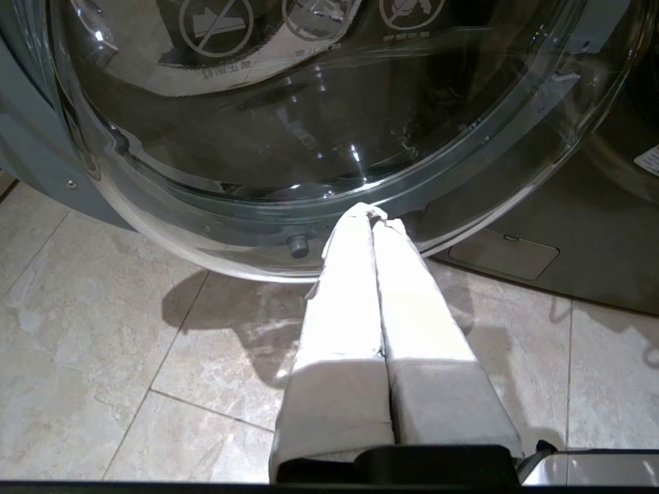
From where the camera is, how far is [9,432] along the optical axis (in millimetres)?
681

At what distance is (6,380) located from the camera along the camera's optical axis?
28.35 inches

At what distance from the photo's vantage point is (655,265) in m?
0.679

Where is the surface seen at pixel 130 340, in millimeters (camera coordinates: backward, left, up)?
(-754, 338, -158)

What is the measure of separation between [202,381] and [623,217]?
2.222ft

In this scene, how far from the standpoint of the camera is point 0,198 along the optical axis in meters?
0.901

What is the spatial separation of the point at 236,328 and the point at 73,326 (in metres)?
0.279

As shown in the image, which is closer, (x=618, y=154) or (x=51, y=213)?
(x=618, y=154)

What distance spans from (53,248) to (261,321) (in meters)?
0.428

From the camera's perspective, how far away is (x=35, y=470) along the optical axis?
26.01 inches

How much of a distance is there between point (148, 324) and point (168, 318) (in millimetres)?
34

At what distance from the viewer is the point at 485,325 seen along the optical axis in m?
0.789

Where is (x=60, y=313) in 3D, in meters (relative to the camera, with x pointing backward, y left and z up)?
(-0.776, 0.470, -0.117)

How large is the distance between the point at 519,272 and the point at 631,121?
31.8 cm

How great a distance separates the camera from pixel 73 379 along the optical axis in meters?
0.721

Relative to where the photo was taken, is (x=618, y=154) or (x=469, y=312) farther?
(x=469, y=312)

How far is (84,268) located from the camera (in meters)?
0.821

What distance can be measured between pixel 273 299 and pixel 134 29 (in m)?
0.562

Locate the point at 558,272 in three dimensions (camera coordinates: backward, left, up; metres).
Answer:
(-0.754, -0.385, -0.043)

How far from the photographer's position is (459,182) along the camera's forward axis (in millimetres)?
347
